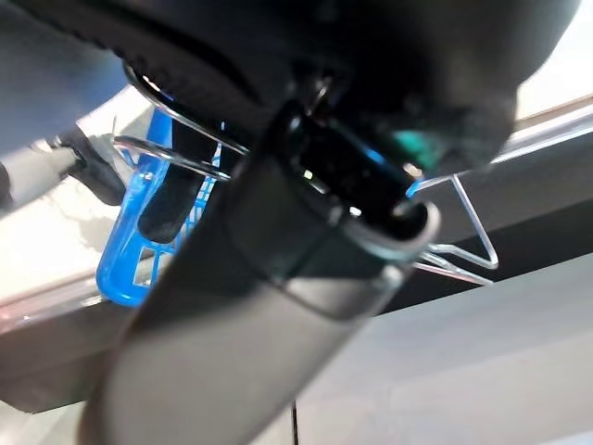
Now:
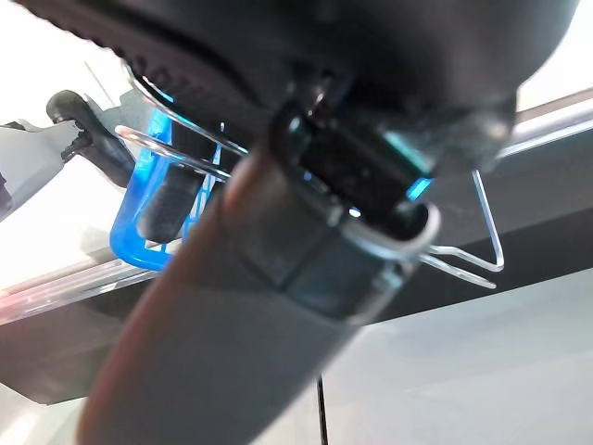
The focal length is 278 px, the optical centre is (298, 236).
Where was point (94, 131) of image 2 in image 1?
[88, 157]
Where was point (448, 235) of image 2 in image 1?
hidden
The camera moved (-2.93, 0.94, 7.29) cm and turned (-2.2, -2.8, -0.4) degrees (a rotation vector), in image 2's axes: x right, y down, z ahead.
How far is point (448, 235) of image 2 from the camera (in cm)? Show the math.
Same point in image 1: hidden, so can't triangulate
Depth by eye ~ 43.9 cm
